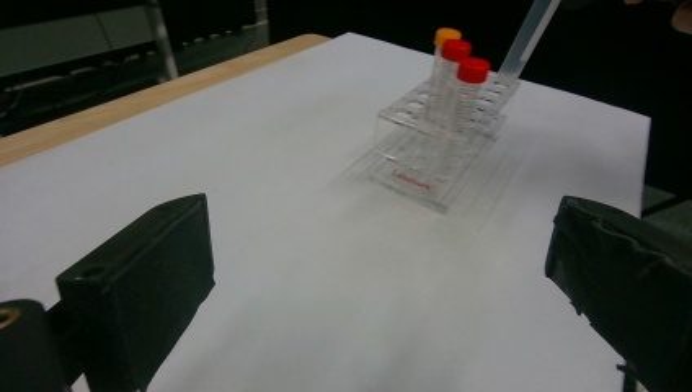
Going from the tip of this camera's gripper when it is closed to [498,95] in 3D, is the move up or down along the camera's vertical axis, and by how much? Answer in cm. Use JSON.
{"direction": "up", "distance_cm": 10.5}

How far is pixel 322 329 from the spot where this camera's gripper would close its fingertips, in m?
0.14

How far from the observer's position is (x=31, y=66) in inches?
53.31

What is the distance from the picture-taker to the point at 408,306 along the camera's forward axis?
24.0cm

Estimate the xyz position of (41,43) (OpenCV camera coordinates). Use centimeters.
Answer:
(-115.9, -58.4, 134.2)

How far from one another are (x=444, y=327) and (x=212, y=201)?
0.696 feet

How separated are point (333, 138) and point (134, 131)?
21.7 centimetres

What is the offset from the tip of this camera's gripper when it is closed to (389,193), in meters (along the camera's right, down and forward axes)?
(0.030, -0.010, 0.215)

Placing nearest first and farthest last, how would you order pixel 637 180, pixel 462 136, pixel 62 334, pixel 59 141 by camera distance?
pixel 62 334 < pixel 462 136 < pixel 637 180 < pixel 59 141

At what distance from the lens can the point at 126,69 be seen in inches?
75.29

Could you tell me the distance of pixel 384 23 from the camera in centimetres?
113.3

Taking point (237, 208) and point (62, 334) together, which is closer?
point (62, 334)

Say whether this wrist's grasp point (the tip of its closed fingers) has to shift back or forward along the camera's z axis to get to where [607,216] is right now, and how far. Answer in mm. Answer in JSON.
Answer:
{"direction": "back", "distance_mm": 39}

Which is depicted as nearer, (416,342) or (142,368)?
(142,368)

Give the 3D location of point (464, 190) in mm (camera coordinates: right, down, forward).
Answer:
(113, -6, 338)

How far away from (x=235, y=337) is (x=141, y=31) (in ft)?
5.95

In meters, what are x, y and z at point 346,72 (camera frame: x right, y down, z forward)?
(0.001, -0.186, 0.533)

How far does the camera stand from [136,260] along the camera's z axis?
0.06 metres

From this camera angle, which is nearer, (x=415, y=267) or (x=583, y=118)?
(x=415, y=267)

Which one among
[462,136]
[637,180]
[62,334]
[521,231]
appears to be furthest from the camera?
[637,180]

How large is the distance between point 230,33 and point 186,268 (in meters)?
2.73

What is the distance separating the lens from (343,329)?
22.6cm

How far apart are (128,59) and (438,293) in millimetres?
2295

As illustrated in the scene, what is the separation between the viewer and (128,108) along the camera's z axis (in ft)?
1.50

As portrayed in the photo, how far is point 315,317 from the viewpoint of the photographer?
23.1cm

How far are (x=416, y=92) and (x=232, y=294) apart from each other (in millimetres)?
238

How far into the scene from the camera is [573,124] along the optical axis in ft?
1.46
